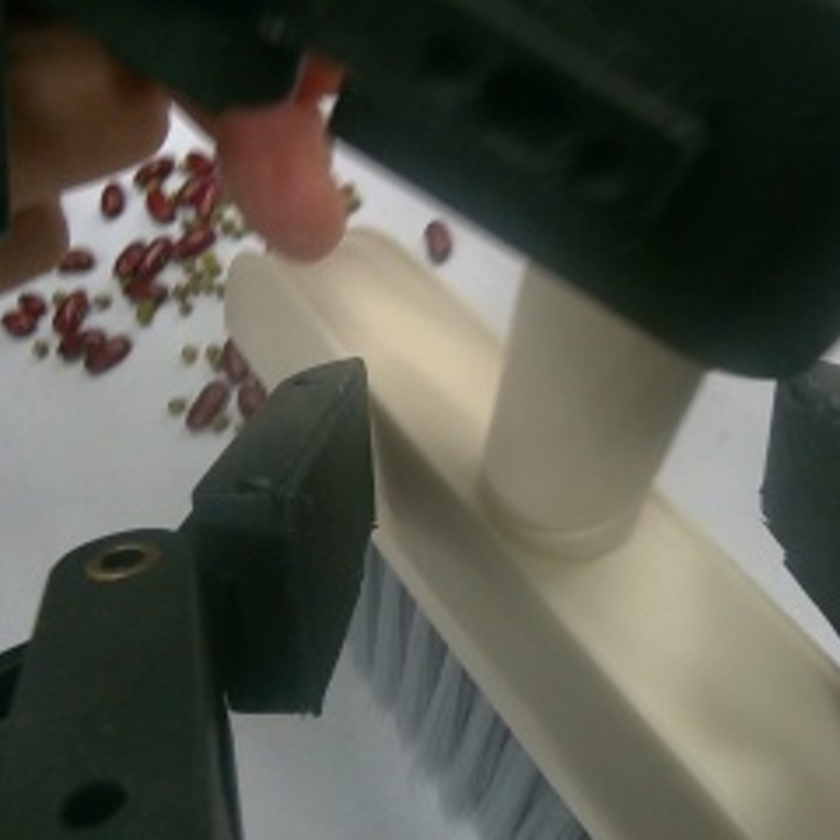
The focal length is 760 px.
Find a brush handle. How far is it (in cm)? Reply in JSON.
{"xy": [596, 386], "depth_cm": 7.8}
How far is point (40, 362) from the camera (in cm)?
24.1
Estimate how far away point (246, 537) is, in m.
0.067
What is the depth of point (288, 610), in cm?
6.9
